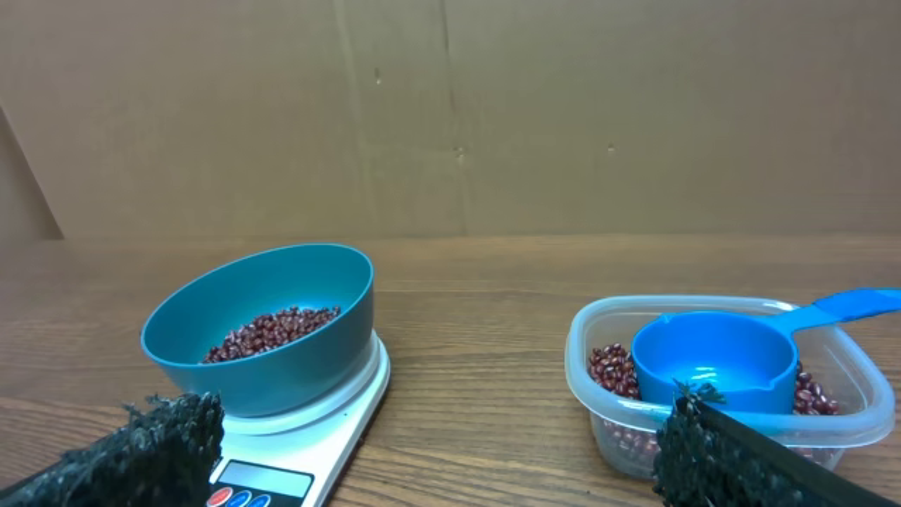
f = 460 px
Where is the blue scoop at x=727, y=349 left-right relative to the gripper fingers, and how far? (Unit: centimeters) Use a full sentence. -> Lining my fingers up with the blue scoop at x=727, y=349 takes a sideways move of 18.5 cm to the right.
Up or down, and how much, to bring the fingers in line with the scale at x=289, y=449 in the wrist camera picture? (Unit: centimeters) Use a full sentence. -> To line the gripper up with the scale in its own frame, it must move 17.9 cm down.
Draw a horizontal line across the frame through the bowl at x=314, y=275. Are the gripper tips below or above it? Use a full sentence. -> In the frame, the gripper tips are below the bowl at x=314, y=275.
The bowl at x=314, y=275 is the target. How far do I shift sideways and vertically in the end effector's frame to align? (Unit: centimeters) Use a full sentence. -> To line the gripper up with the bowl at x=314, y=275 in its own frame, it should move 12.3 cm to the left and 12.3 cm down.
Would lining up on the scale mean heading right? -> No.
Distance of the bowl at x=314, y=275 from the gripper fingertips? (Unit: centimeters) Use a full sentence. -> The gap between the jaw tips and the bowl at x=314, y=275 is about 34.7 cm.
